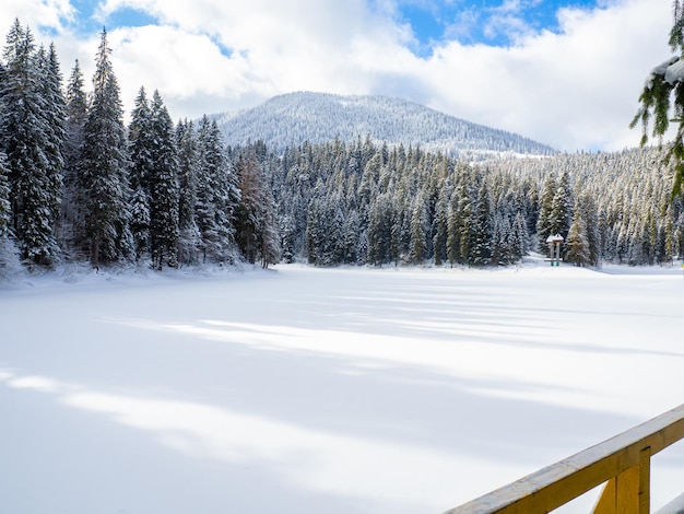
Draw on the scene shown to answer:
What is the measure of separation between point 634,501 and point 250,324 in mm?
9831

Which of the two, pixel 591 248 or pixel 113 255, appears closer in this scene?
pixel 113 255

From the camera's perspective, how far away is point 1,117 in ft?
77.9

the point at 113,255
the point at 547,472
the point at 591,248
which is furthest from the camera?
the point at 591,248

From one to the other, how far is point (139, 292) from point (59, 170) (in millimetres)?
11464

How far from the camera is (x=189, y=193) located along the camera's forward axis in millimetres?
34969

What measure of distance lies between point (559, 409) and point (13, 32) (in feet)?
110

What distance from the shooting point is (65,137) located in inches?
1103

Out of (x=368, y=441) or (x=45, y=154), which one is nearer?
(x=368, y=441)

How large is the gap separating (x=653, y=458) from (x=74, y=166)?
34105 millimetres

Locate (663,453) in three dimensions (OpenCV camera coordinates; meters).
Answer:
(3.02, 1.84, 4.01)

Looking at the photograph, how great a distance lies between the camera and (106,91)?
95.5ft

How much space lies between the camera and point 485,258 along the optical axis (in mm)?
66188

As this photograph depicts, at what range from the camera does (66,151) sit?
29172 mm

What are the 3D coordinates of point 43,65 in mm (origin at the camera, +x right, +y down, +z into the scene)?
(-18741, -12026, 26766)

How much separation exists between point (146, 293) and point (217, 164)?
22.8m

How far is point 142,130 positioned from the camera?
32188 mm

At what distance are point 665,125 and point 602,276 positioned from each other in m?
44.9

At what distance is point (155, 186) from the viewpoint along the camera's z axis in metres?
31.8

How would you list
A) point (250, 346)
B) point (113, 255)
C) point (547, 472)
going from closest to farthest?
point (547, 472) < point (250, 346) < point (113, 255)

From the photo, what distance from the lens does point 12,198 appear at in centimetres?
2311

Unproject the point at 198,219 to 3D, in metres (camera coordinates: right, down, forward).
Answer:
(-12.80, -3.36, 38.03)

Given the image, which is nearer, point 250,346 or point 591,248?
point 250,346
